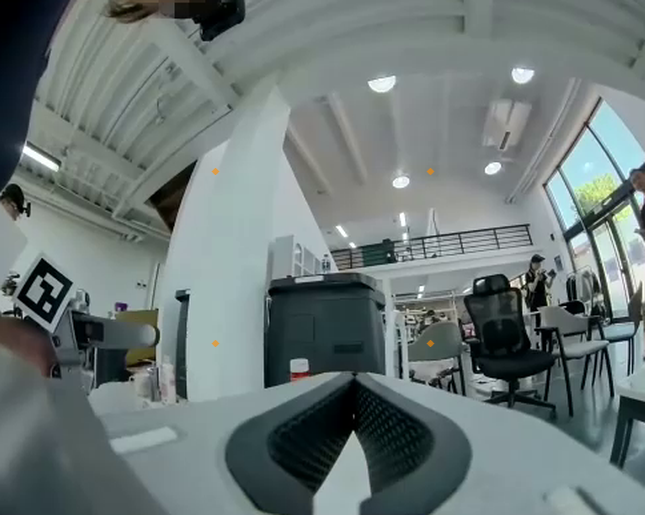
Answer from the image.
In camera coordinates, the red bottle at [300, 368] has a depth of 59 centimetres.
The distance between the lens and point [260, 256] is 94 centimetres.
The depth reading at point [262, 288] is 92 centimetres.
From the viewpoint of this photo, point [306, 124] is 520 centimetres away.
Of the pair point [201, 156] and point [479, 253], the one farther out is point [479, 253].
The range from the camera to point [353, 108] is 462 centimetres.
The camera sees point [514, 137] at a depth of 343 centimetres.
